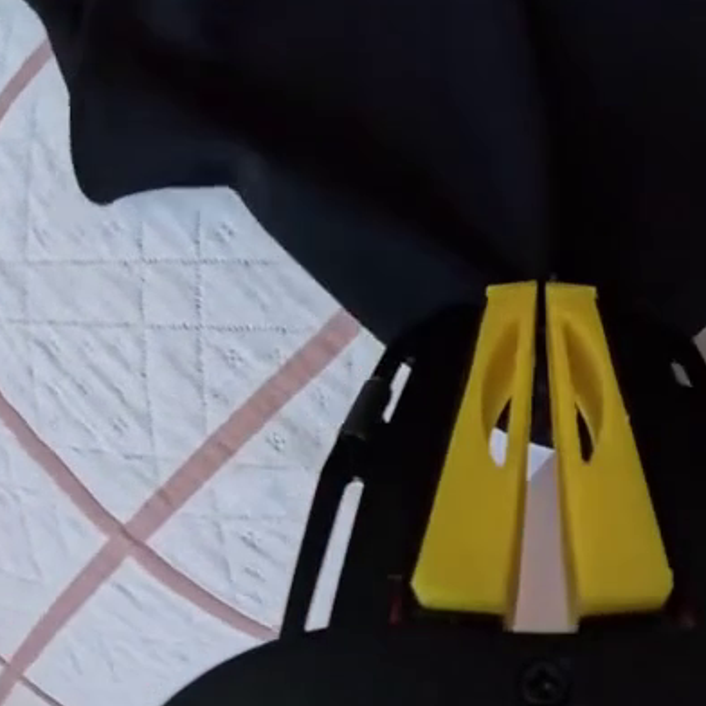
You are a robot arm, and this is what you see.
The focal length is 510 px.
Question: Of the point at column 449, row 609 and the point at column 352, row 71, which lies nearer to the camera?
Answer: point at column 449, row 609

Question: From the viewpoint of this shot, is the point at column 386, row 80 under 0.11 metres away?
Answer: No

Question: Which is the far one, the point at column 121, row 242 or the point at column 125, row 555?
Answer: point at column 125, row 555

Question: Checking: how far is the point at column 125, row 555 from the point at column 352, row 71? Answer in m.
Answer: 0.233

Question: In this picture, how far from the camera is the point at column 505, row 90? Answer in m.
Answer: 0.169

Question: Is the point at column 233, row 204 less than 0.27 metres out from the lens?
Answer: Yes

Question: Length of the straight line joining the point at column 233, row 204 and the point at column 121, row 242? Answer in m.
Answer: 0.051

